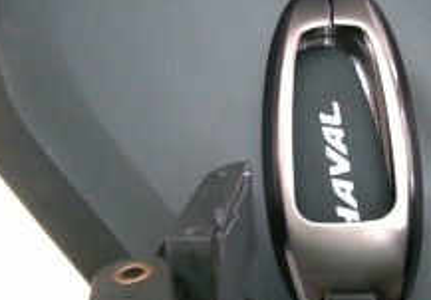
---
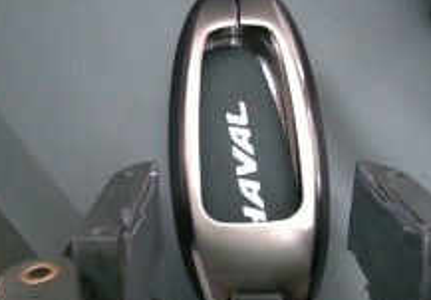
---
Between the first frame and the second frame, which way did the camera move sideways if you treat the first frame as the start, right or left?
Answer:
Right
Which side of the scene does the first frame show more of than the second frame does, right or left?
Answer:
Left
